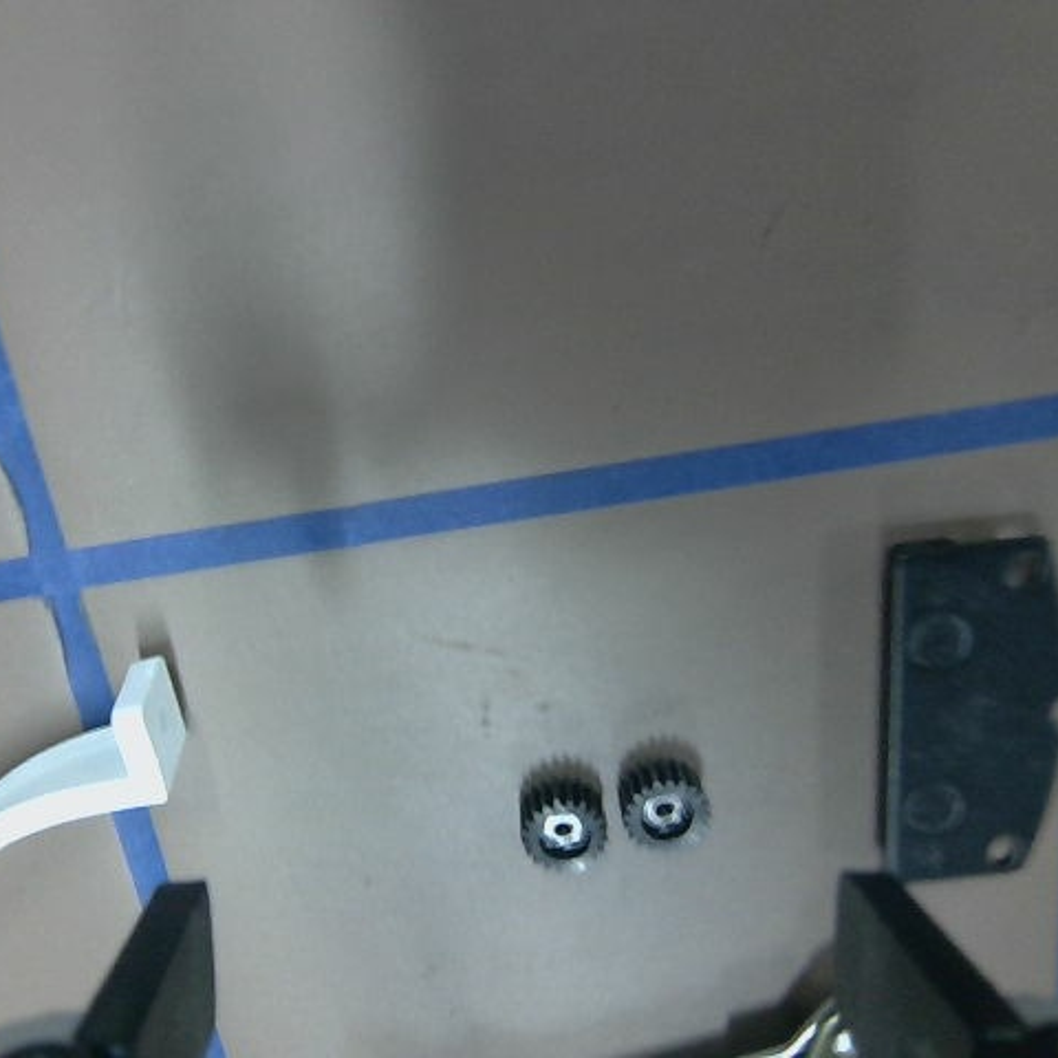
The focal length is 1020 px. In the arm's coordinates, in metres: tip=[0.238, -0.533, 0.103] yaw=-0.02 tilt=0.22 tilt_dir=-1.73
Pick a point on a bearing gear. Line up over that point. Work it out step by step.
Bearing gear: at (664, 803)
Where the gripper would land: (500, 632)
Gap right in the picture ≈ 0.043 m
Gap up in the picture ≈ -0.045 m
Picture right, in the arm's axes = (cos(yaw), sin(yaw)) = (cos(-0.02), sin(-0.02)) = (1.000, -0.020)
Picture up, in the arm's axes = (-sin(yaw), cos(yaw)) = (0.020, 1.000)
Move = gap right × picture right + gap up × picture up = 0.043 × (1.000, -0.020) + (-0.045) × (0.020, 1.000) = (0.042, -0.046) m
Target = tip + move = (0.238, -0.533) + (0.042, -0.046) = (0.280, -0.579) m
Length of the move = √(0.042² + (-0.046)²) = 0.062 m
Lined up before the move (within 0.02 m)? 0.062 ≥ 0.02, so no
